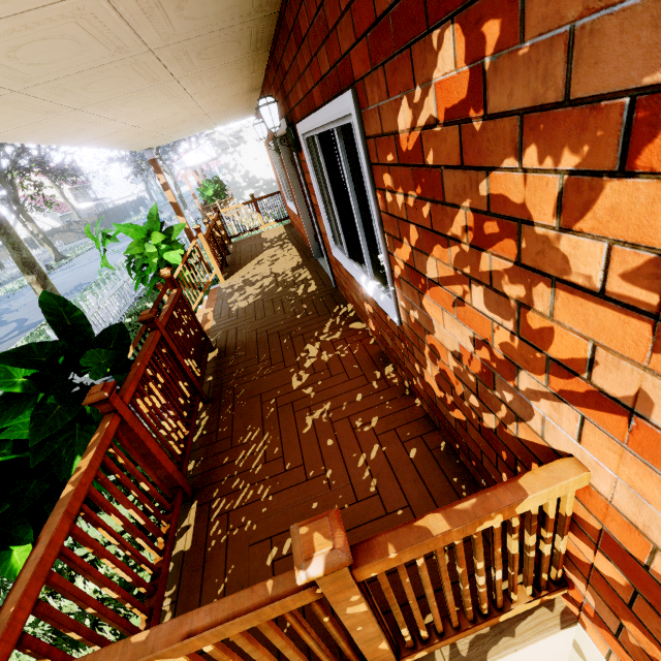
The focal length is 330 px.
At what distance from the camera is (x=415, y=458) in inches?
87.2

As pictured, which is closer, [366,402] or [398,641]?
[398,641]

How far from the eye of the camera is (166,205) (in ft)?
186

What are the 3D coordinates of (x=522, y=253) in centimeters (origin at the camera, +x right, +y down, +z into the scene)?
(53, -21, 92)

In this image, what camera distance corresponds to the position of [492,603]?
136 centimetres

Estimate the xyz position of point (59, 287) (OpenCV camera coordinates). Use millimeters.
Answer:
(-14317, -2263, 17453)

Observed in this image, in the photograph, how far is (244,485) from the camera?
2408 millimetres

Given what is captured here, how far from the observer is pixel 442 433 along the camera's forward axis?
2.32m

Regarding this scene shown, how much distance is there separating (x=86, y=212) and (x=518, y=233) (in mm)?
65034

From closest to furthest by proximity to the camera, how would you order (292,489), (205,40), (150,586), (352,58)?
(352,58), (150,586), (292,489), (205,40)

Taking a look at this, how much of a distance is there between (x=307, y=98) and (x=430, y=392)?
8.09 feet

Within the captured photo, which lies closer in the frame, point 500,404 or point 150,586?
point 500,404

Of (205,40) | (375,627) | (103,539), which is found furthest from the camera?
(103,539)

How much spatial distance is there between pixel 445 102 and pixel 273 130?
3.19 m

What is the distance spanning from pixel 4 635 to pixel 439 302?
198 cm

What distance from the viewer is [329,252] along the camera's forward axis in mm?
4418

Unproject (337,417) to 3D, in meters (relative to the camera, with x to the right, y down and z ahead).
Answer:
(0.06, 0.72, 2.72)

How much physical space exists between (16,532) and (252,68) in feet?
16.2

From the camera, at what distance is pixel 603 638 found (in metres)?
1.23

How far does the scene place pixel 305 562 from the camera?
2.72ft

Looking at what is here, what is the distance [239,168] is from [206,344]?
14.7m

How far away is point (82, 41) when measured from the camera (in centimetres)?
198
